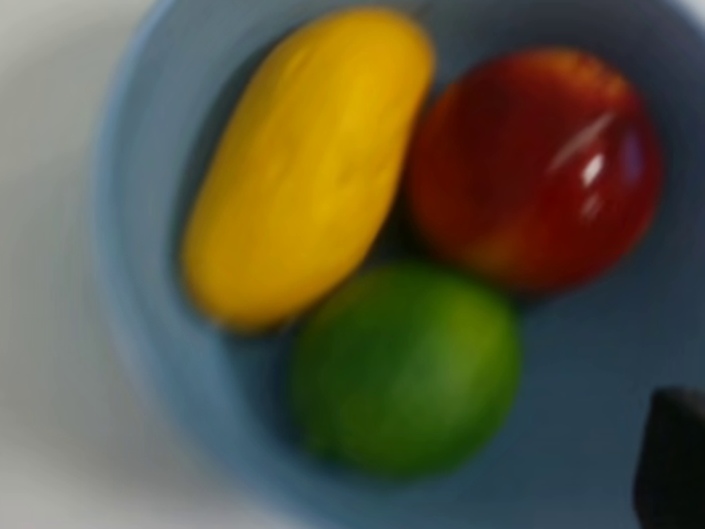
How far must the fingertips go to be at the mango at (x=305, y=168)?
11.7 centimetres

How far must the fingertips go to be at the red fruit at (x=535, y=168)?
13.0 centimetres

